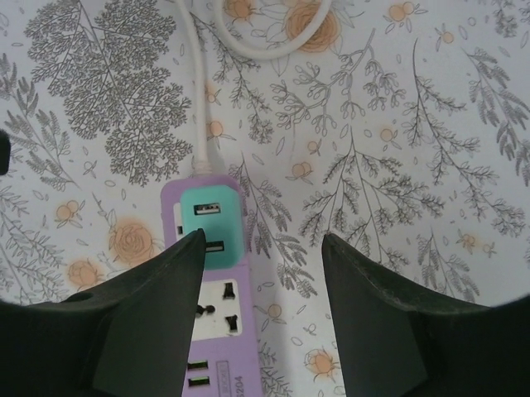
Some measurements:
the purple socket strip located at (213, 318) L/R of the gripper ... left
remaining TCP advance to the teal plug located at (211, 226) (metres) ... 0.006
side shift to align with the teal plug located at (211, 226) (metres) ... 0.024 left
